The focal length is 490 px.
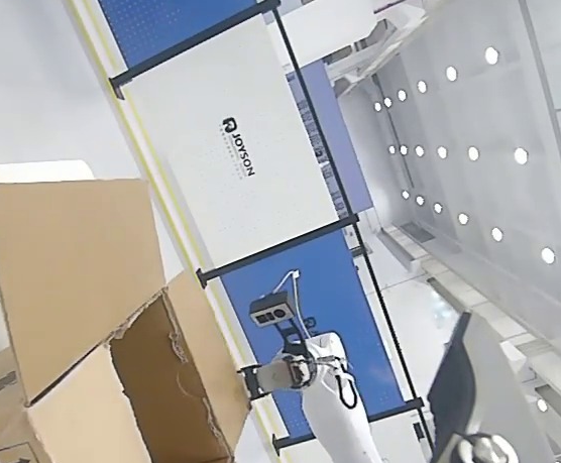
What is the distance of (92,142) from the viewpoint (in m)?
2.598

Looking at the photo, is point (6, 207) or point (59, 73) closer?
point (6, 207)

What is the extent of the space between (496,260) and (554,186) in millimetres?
1650

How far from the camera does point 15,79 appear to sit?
2034 mm

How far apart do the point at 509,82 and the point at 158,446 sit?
7085 mm

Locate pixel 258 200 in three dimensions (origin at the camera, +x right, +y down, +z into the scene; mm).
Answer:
(-143, -198, 3195)

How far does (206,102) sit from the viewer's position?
3.133 m

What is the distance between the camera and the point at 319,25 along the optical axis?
224.79 inches

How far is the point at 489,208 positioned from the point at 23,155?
7173 millimetres

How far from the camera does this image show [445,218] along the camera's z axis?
26.906 feet

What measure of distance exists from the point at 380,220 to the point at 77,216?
26.503 ft

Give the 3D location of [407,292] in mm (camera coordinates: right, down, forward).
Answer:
(1837, 888, 7201)

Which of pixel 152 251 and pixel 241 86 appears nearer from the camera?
pixel 152 251

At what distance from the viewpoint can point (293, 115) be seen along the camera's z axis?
10.179 ft

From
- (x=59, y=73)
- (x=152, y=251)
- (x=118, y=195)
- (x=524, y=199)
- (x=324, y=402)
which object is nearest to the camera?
(x=118, y=195)

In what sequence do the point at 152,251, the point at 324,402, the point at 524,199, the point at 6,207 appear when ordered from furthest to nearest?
the point at 524,199
the point at 324,402
the point at 152,251
the point at 6,207

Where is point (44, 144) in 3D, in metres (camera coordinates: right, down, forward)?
(-1.025, -0.384, 2.068)

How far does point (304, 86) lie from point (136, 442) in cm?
300.0

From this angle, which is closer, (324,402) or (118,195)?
(118,195)

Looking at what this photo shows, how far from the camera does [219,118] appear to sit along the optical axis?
3136mm

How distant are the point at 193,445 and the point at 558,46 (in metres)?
6.505

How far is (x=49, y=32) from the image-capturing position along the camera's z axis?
2.581m

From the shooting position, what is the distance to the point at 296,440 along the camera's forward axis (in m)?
3.483
